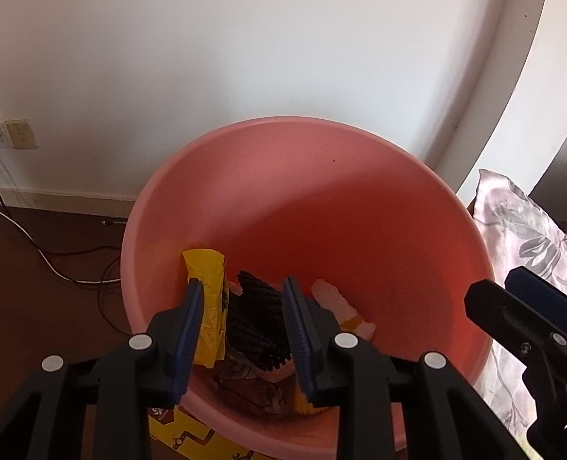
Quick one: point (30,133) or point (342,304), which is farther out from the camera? point (30,133)
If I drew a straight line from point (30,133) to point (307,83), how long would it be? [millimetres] 654
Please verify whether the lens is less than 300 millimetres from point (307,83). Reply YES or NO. NO
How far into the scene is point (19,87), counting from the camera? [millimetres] 406
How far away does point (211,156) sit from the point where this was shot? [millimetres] 197
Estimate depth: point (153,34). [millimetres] 398
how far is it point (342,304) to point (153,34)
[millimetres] 510
